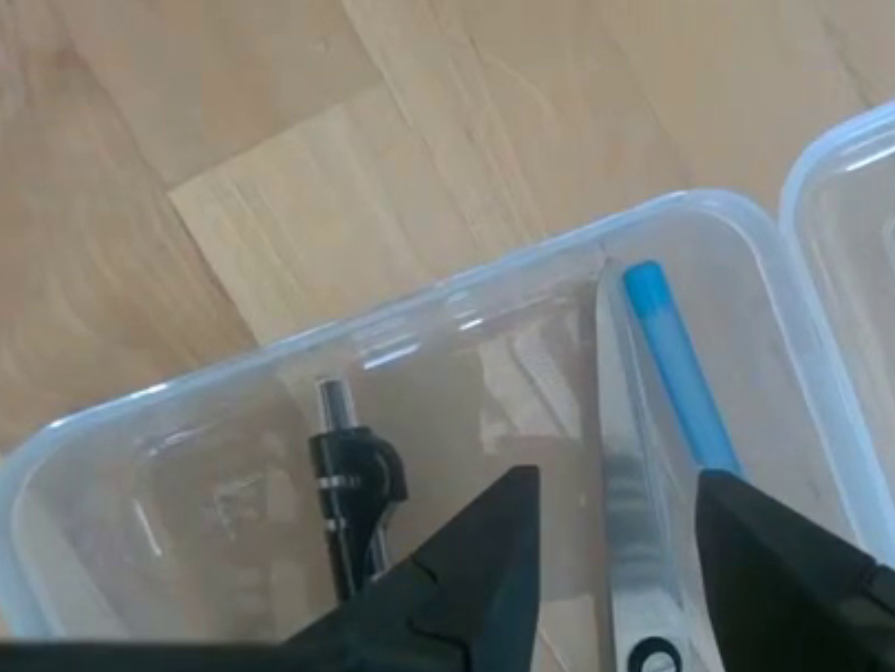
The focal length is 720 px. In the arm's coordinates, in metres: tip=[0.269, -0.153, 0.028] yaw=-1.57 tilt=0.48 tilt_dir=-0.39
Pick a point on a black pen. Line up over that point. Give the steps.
Black pen: at (350, 485)
Where the gripper would land: (569, 504)
Gap right in the picture ~ -0.042 m
Gap up in the picture ~ 0.004 m
Picture right, in the arm's axes = (cos(yaw), sin(yaw)) = (cos(-1.57), sin(-1.57)) = (0.001, -1.000)
Picture up, in the arm's axes = (-sin(yaw), cos(yaw)) = (1.000, 0.001)
Move = gap right * picture right + gap up * picture up = -0.042 * (0.001, -1.000) + 0.004 * (1.000, 0.001) = (0.004, 0.042) m
Goal = tip + move = (0.269, -0.153) + (0.004, 0.042) = (0.273, -0.111) m
Length of the move = sqrt(0.004**2 + 0.042**2) = 0.042 m
Already lined up (within 0.02 m)? 0.042 >= 0.02, so no
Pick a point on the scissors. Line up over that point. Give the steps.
Scissors: at (641, 580)
Where the gripper would land: (569, 504)
Gap right in the picture ~ 0.015 m
Gap up in the picture ~ -0.016 m
Picture right, in the arm's axes = (cos(yaw), sin(yaw)) = (cos(-1.57), sin(-1.57)) = (0.001, -1.000)
Picture up, in the arm's axes = (-sin(yaw), cos(yaw)) = (1.000, 0.001)
Move = gap right * picture right + gap up * picture up = 0.015 * (0.001, -1.000) + (-0.016) * (1.000, 0.001) = (-0.016, -0.015) m
Goal = tip + move = (0.269, -0.153) + (-0.016, -0.015) = (0.253, -0.168) m
Length of the move = sqrt((-0.016)**2 + (-0.015)**2) = 0.022 m
Already lined up (within 0.02 m)? 0.022 >= 0.02, so no
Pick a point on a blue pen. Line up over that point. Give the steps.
Blue pen: at (677, 376)
Where the gripper would land: (569, 504)
Gap right in the picture ~ 0.022 m
Gap up in the picture ~ 0.026 m
Picture right, in the arm's axes = (cos(yaw), sin(yaw)) = (cos(-1.57), sin(-1.57)) = (0.001, -1.000)
Picture up, in the arm's axes = (-sin(yaw), cos(yaw)) = (1.000, 0.001)
Move = gap right * picture right + gap up * picture up = 0.022 * (0.001, -1.000) + 0.026 * (1.000, 0.001) = (0.026, -0.022) m
Goal = tip + move = (0.269, -0.153) + (0.026, -0.022) = (0.295, -0.175) m
Length of the move = sqrt(0.026**2 + (-0.022)**2) = 0.034 m
Already lined up (within 0.02 m)? 0.034 >= 0.02, so no
